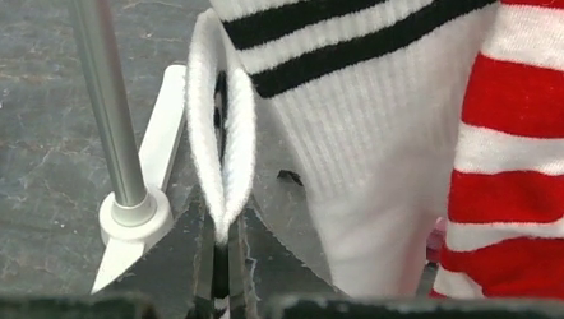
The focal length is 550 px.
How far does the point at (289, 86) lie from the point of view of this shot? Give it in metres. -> Close to 0.134m.
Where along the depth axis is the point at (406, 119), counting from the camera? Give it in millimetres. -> I'd say 147mm.
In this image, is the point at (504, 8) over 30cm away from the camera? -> No
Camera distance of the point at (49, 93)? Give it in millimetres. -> Maybe 564mm.
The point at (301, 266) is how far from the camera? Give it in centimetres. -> 9.1cm or so.
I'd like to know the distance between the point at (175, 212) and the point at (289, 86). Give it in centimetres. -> Around 34.8cm, point to point.
